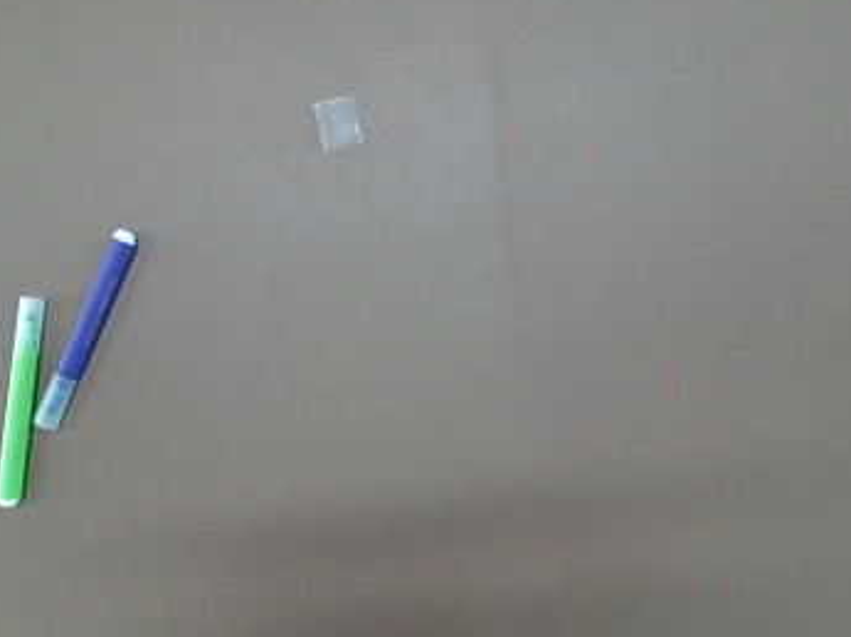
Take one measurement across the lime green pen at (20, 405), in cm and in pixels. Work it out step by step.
Real size ≈ 13.1 cm
Edges: (7, 508), (34, 297)
Apparent size = √((34 - 7)² + (508 - 297)²) = 213 px
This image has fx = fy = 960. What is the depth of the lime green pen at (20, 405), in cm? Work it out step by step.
Depth = focal length × real size / apparent size = 960 × 13.1 / 213 = 59.0 cm
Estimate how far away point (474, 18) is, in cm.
54.7
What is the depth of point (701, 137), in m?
0.545
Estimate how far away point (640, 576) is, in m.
0.568
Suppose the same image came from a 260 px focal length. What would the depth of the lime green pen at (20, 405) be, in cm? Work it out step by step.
Depth = focal length × real size / apparent size = 260 × 13.1 / 213 = 16.0 cm
